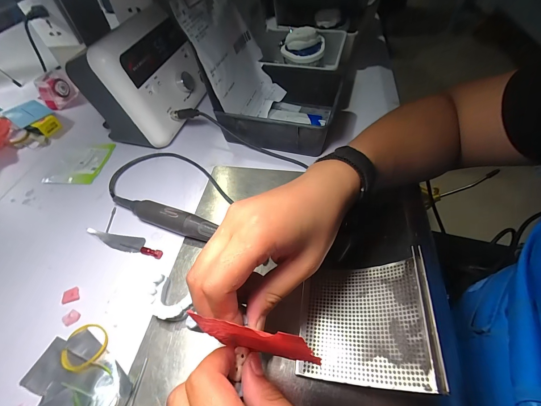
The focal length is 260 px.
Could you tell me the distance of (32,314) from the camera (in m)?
0.283

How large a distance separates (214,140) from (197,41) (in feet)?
0.473

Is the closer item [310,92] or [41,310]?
[41,310]

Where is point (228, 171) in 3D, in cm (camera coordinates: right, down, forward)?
(-6.2, -4.7, 39.5)

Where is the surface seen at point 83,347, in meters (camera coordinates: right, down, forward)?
(-0.180, 0.140, 0.255)

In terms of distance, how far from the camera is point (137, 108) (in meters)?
0.373

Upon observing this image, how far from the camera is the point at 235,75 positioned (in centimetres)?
40.9

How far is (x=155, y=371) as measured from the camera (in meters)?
0.242

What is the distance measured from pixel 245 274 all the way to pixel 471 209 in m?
1.083

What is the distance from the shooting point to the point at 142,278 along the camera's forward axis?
0.300 metres

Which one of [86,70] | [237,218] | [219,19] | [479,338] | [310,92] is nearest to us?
[237,218]

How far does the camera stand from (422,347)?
0.639 feet

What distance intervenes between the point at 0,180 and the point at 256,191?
1.328ft

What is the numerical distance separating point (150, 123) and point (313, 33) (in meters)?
0.316

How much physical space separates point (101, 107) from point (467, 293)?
0.560 meters

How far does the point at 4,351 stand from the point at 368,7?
0.882 m

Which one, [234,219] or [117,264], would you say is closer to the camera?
[234,219]

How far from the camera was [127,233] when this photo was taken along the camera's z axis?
0.337m

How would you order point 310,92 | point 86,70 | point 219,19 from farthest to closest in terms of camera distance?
point 310,92 → point 219,19 → point 86,70

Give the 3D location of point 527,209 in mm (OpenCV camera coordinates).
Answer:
(877, 23, 905)

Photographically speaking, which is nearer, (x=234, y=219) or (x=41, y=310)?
(x=234, y=219)

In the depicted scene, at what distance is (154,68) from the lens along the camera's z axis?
38.6 centimetres

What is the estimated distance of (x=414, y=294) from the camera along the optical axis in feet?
0.713
